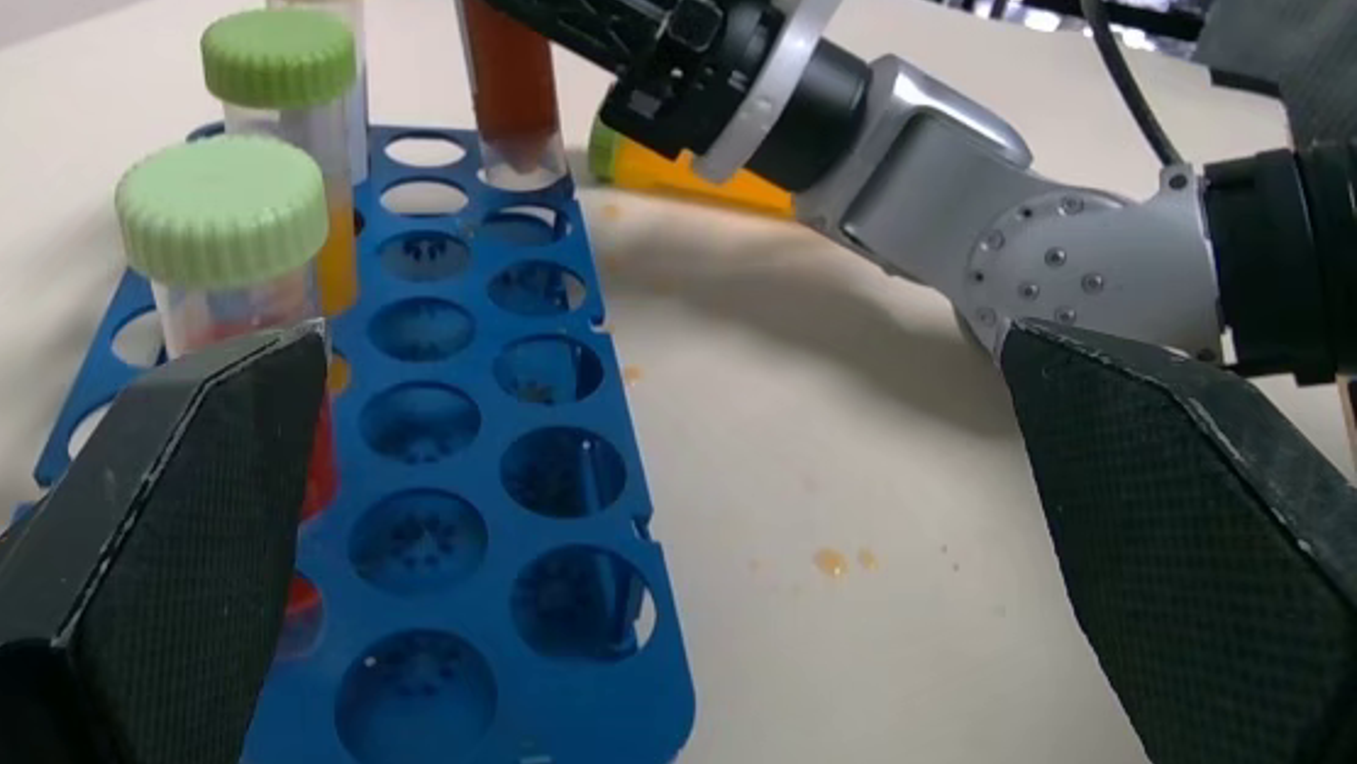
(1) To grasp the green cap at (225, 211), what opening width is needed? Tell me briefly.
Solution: I'd put it at 3.3 centimetres.
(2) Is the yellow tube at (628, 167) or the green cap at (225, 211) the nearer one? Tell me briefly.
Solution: Looks like the green cap.
